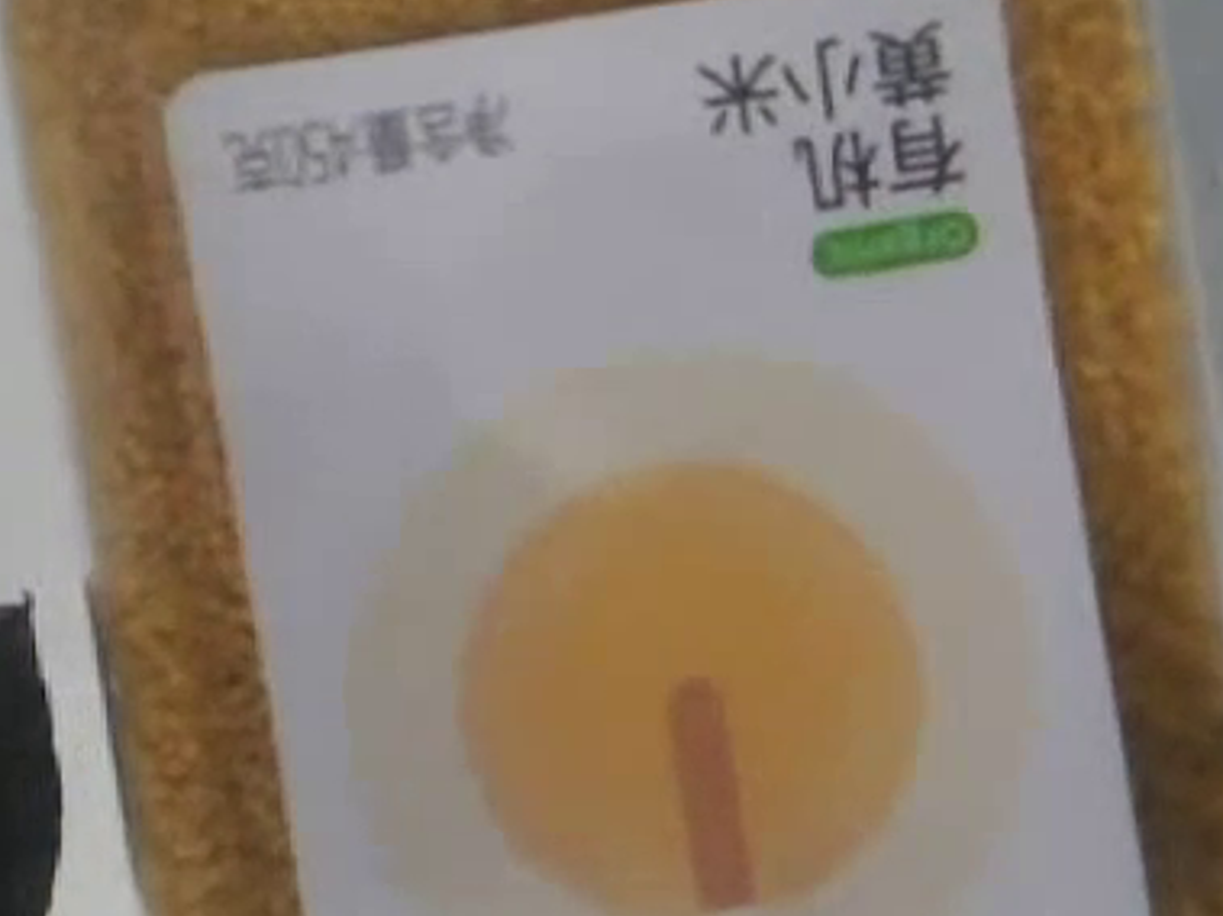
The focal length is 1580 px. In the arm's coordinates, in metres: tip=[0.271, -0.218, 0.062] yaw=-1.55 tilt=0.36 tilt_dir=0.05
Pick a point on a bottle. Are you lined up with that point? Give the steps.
Bottle: at (659, 369)
Going straight down, the gripper lands at: (674, 719)
Error right in the picture ≈ 0.000 m
Error up in the picture ≈ 0.027 m
Picture right, in the arm's axes = (cos(yaw), sin(yaw)) = (cos(-1.55), sin(-1.55)) = (0.021, -1.000)
Picture up, in the arm's axes = (-sin(yaw), cos(yaw)) = (1.000, 0.021)
Move = error right × picture right + error up × picture up = 0.000 × (0.021, -1.000) + 0.027 × (1.000, 0.021) = (0.027, 0.001) m
Target = tip + move = (0.271, -0.218) + (0.027, 0.001) = (0.298, -0.217) m
Distance to move = √(0.027² + 0.001²) = 0.027 m
Lined up (within 0.02 m)? 0.027 ≥ 0.02, so no
